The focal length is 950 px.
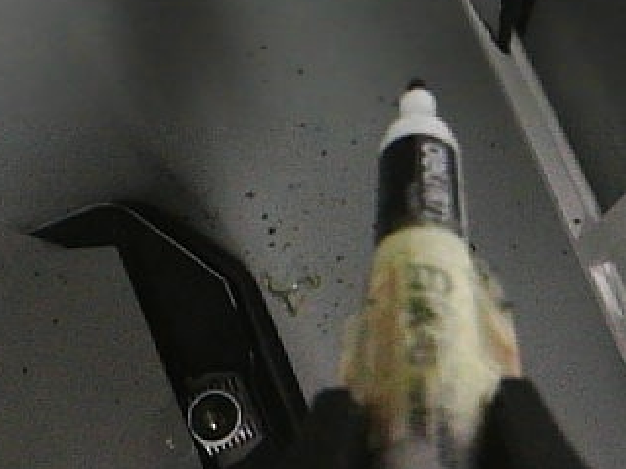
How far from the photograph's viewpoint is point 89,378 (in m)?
0.770

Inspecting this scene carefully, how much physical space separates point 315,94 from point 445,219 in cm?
100.6

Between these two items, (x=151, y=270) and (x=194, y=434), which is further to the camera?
(x=151, y=270)

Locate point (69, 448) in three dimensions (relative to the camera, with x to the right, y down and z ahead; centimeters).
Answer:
(-16.9, 14.9, 70.4)

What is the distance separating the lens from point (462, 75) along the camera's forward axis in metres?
1.119

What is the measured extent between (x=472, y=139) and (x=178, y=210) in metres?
0.348

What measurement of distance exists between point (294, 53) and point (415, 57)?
14.5 centimetres

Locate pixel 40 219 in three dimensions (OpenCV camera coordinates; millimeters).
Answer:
(-308, -18, 1136)

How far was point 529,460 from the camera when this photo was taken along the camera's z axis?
3.63 inches

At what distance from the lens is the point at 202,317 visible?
0.971 metres

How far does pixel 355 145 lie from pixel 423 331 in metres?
1.005

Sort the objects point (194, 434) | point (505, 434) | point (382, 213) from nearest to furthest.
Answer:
point (505, 434) < point (382, 213) < point (194, 434)

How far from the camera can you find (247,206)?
111.5 cm

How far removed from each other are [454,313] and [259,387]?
0.860 m

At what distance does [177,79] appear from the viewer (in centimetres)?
115.5

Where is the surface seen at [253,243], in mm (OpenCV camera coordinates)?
(-67, 10, 1105)

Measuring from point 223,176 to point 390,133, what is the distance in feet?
3.178

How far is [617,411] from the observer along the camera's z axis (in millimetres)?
1032

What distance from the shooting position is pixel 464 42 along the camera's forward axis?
1.126 m

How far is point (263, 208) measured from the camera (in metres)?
1.112

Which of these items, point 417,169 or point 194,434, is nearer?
point 417,169

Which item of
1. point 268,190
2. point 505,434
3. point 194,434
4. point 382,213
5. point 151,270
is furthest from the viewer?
point 268,190
